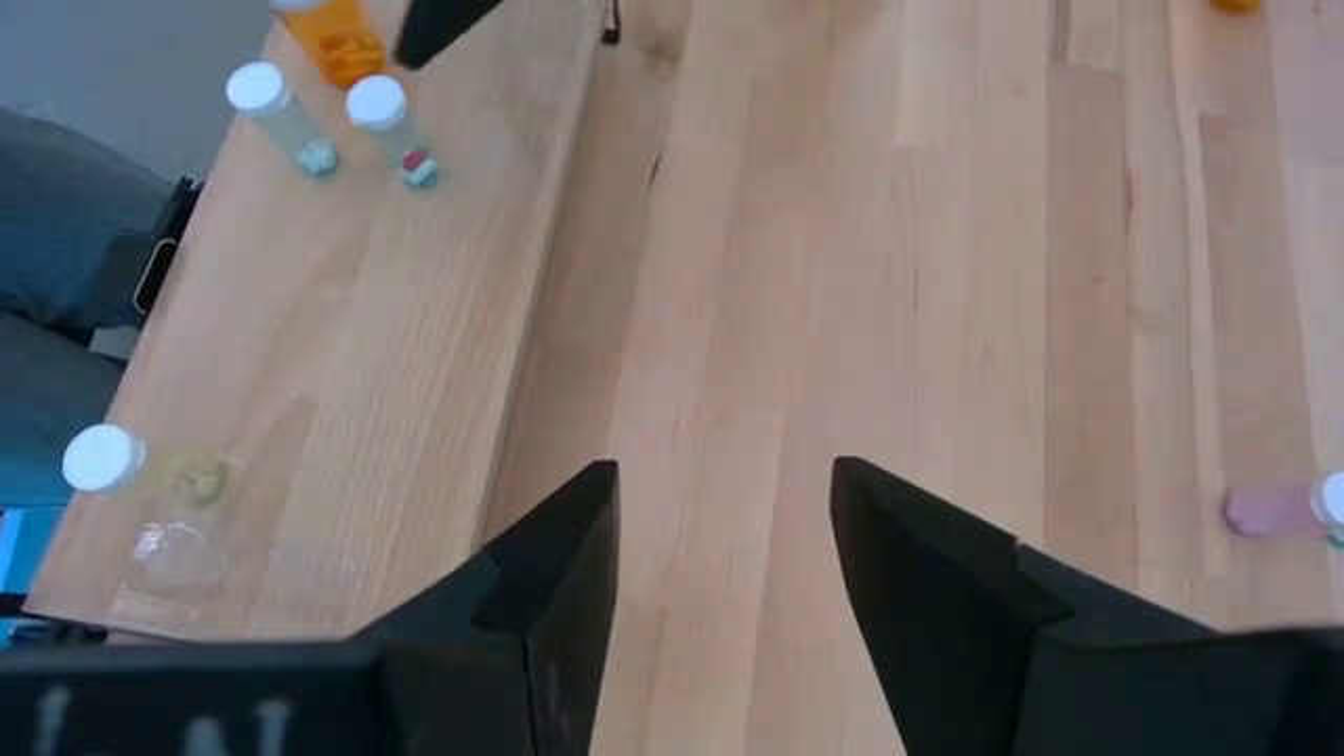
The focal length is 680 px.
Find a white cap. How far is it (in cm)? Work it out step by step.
Location: (106, 452)
Endpoints: (105, 425), (105, 490)
Apparent span = 490 - 425 = 65 px
Actual span ≈ 2.6 cm
Distance from the camera = focal length * actual span / apparent span = 680 * 2.6 / 65 = 27.2 cm
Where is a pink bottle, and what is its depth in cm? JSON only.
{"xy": [1290, 511], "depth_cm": 31.3}
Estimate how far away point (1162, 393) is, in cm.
37.5
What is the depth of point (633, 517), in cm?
36.1
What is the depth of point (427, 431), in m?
0.331
